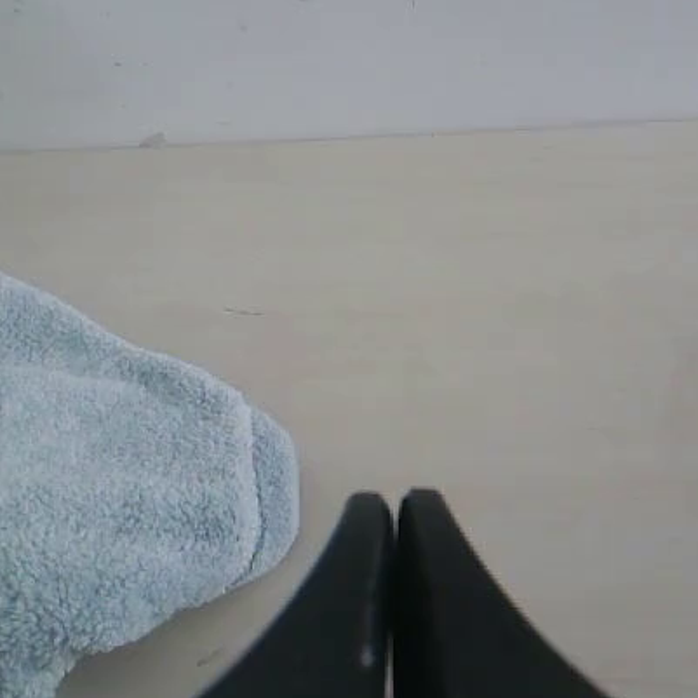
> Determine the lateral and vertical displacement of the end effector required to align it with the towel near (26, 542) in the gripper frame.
107 millimeters to the left; 76 millimeters down.
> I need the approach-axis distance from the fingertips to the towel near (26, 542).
114 millimeters.
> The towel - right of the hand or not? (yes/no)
No.
